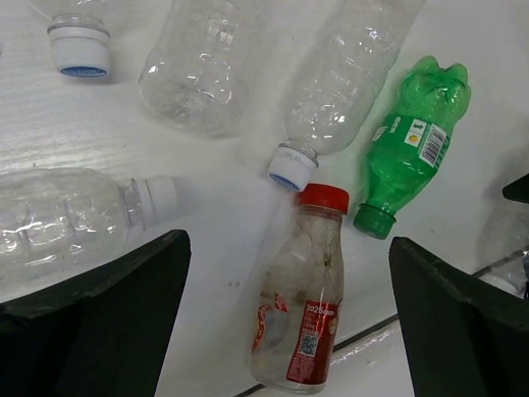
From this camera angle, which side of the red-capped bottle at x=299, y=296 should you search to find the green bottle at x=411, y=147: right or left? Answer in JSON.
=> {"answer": "right"}
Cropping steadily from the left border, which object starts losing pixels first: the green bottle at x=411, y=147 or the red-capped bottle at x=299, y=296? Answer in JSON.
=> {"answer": "the red-capped bottle"}
